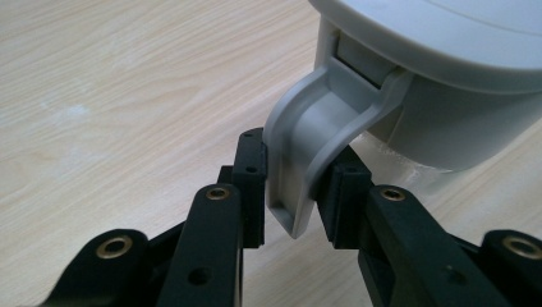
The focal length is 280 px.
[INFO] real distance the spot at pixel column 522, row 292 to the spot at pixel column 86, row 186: 19.9cm.
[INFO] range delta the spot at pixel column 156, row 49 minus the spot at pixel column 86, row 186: 5.9cm.
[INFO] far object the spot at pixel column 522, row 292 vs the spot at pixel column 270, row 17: The spot at pixel column 270, row 17.
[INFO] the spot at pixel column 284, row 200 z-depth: 10.3cm.
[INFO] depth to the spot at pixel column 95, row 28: 24.9cm.
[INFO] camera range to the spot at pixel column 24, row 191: 17.1cm.
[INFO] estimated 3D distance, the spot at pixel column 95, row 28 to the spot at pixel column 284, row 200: 25.6cm.
